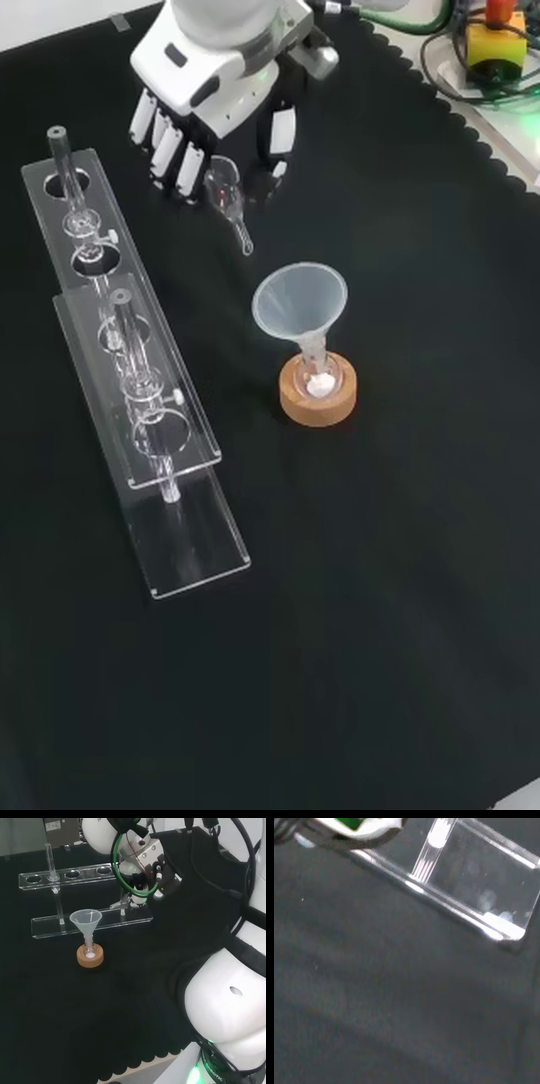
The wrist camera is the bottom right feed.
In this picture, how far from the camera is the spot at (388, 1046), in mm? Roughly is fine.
Around 267 mm

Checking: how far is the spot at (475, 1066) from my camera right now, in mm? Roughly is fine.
Around 276 mm

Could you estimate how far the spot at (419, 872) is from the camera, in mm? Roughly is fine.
Around 332 mm

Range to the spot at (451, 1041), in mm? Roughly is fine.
Around 279 mm

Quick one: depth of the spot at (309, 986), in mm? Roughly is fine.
Around 271 mm

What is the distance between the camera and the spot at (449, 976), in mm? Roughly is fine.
Around 300 mm

